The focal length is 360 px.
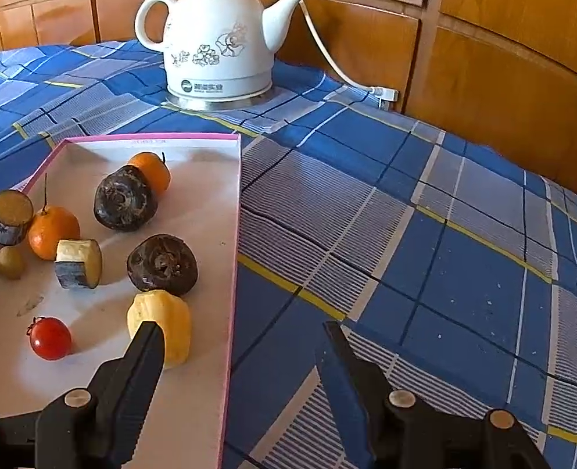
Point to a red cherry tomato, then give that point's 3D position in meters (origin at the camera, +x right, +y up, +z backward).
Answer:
(50,338), at (-0.132, -0.060, -0.162)

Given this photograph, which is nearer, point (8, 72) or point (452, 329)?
point (452, 329)

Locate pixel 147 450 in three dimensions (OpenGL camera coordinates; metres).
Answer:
(-0.069, -0.112, -0.149)

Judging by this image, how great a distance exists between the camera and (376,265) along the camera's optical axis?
27.1 centimetres

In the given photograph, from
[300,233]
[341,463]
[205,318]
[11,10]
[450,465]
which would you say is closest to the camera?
[450,465]

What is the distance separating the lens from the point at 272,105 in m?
0.458

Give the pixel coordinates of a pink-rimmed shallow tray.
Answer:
(226,292)

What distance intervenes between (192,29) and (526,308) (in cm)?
46.0

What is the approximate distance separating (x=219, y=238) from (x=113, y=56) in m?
0.614

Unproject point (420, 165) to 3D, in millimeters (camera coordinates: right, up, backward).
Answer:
(155, 78, -389)

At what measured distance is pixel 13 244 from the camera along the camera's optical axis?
210 millimetres

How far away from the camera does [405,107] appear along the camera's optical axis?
519mm

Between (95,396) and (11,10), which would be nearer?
(95,396)

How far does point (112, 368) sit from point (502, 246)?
0.345 metres

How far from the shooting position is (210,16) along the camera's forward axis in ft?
1.189

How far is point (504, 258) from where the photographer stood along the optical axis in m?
0.297

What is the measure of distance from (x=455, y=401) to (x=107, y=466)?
20.9cm

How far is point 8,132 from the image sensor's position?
1.140ft

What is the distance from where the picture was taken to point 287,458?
0.523 feet

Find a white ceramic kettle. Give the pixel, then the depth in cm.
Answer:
[214,39], 37.2 cm
